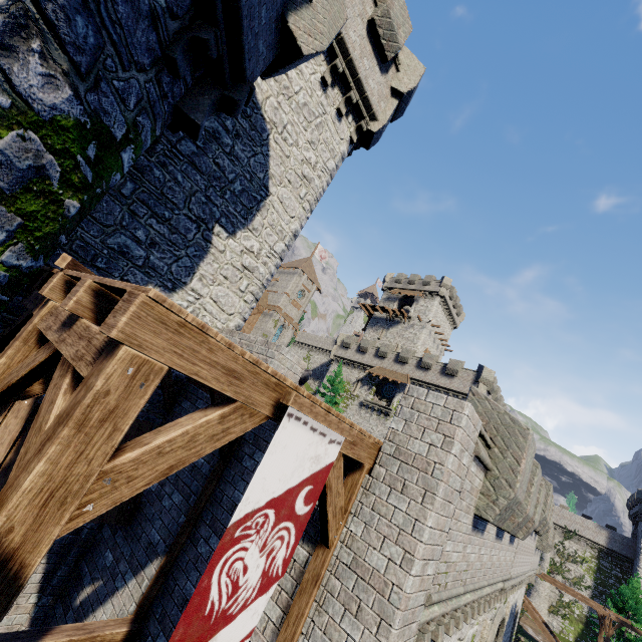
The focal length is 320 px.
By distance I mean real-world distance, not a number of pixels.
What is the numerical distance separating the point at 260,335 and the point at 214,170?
46341 millimetres

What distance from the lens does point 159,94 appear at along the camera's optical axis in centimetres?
477

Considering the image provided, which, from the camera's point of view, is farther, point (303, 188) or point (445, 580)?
point (303, 188)

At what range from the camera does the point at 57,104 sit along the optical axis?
3527 millimetres

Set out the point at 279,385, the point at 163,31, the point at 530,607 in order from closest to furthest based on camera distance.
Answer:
the point at 279,385, the point at 163,31, the point at 530,607

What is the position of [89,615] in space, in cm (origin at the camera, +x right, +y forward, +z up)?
(-433, 601, -551)

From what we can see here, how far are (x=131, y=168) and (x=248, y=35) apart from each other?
3.46 m

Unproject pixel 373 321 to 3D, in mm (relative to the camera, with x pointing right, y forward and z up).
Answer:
(8803, 53656, -84)

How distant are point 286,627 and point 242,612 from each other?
1776 millimetres

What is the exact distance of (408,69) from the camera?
12383mm

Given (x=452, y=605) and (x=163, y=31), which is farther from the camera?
(x=452, y=605)

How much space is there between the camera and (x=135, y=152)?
5.04m

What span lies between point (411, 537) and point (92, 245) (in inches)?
294

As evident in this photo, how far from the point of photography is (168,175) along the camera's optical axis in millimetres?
7227

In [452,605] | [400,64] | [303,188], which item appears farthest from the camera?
[400,64]

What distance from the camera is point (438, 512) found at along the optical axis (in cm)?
417

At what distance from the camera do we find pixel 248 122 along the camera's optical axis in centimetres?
847

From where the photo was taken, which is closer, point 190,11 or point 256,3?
point 190,11

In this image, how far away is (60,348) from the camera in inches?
113

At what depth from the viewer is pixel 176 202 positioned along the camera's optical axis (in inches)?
293

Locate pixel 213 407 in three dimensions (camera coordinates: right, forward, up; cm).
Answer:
(-94, 281, -76)

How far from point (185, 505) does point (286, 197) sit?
8297 mm

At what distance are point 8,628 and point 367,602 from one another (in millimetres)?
7469
